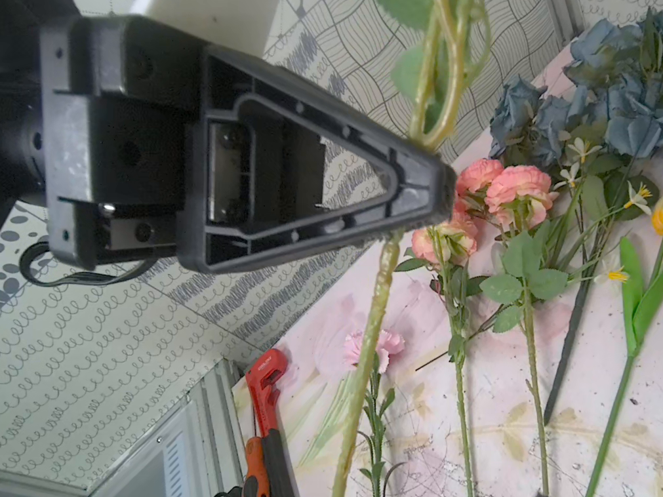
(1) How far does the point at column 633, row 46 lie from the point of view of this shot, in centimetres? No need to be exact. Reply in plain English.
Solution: Along the camera's viewing axis, the point at column 633, row 46 is 40 centimetres out.
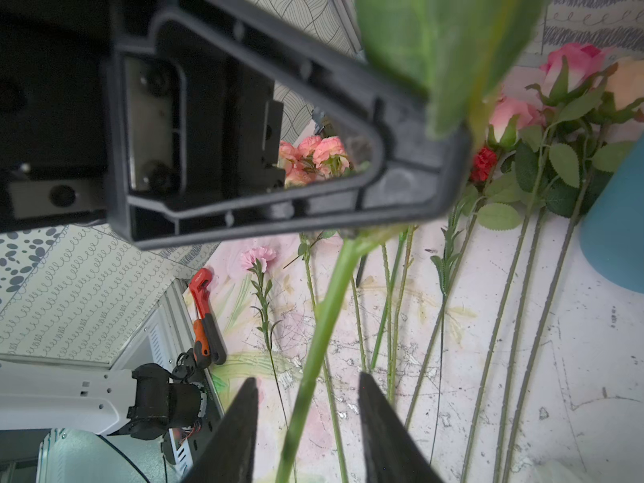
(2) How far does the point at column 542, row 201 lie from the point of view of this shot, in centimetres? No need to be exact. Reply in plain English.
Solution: Along the camera's viewing axis, the point at column 542, row 201 is 32 centimetres out.
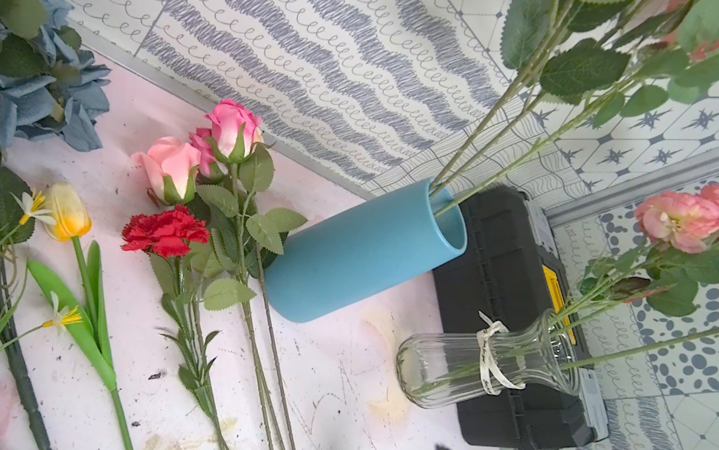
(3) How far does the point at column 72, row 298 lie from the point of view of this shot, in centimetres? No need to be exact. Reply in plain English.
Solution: Along the camera's viewing axis, the point at column 72, row 298 is 27 centimetres out.
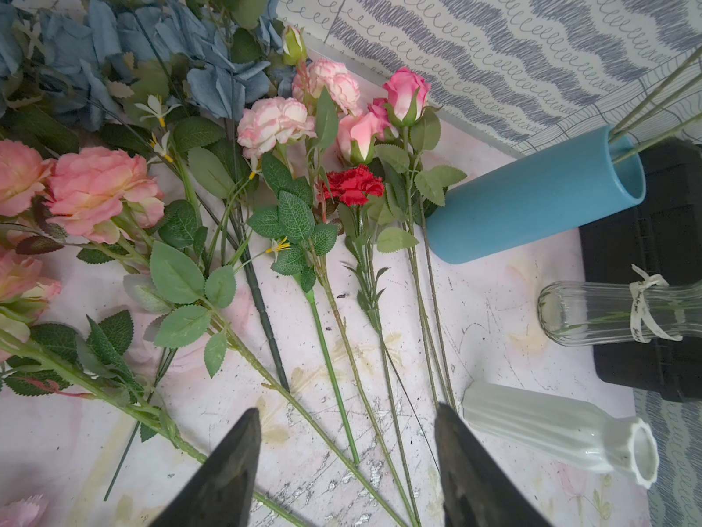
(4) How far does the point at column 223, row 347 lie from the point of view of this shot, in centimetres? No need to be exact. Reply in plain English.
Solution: Along the camera's viewing axis, the point at column 223, row 347 is 25 centimetres out.
